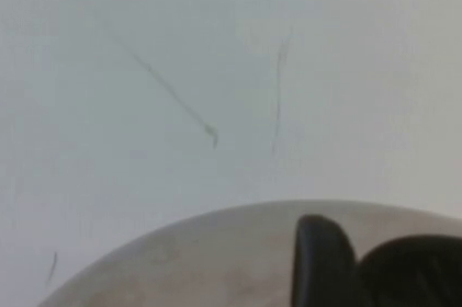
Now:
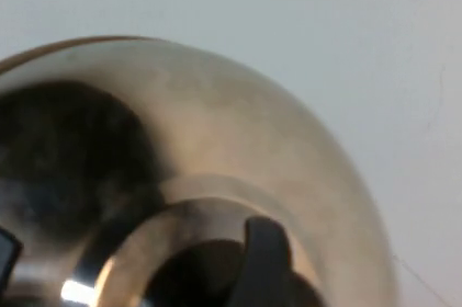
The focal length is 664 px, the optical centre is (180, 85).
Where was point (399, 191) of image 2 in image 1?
out of view
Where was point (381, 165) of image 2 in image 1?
out of view
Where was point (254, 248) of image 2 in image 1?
on the gripper
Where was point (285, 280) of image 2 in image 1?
on the gripper
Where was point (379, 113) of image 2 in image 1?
out of view
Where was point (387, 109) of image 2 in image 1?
out of view
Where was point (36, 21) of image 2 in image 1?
out of view
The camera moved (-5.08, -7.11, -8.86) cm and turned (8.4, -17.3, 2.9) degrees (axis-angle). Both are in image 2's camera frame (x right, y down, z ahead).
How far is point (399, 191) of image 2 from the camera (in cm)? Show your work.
Match in image 1: out of view, so can't triangulate
Depth by eye: about 45.7 cm
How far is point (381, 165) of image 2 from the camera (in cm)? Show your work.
Match in image 1: out of view, so can't triangulate
Depth by eye: about 46.0 cm
